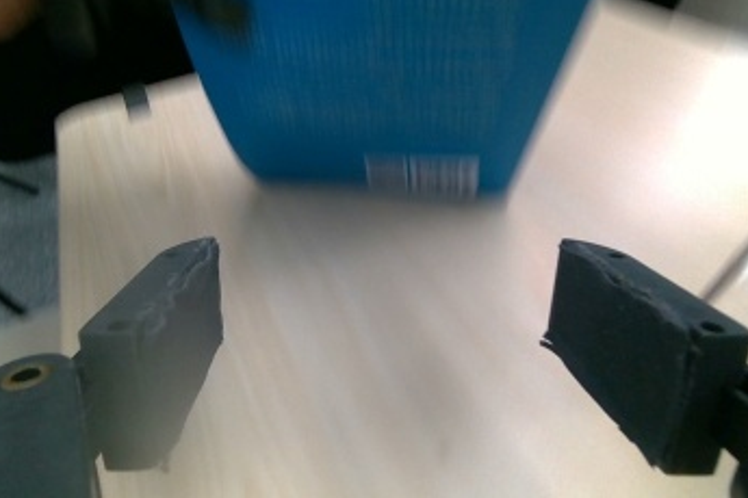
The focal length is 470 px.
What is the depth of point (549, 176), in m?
0.320
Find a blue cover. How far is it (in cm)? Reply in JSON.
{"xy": [378, 89], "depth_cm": 25.0}
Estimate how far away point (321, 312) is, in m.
0.254
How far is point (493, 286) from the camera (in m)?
0.257
